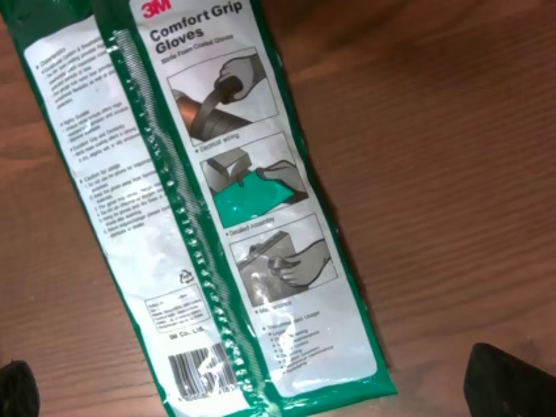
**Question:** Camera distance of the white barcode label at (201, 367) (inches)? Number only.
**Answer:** 9.9

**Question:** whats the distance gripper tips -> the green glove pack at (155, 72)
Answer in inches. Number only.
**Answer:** 7.2

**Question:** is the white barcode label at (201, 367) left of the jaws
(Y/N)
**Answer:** Y.

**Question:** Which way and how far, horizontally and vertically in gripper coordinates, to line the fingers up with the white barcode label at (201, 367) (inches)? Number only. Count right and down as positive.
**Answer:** -0.9, 4.2

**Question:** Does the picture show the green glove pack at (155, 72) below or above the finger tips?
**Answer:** Above.

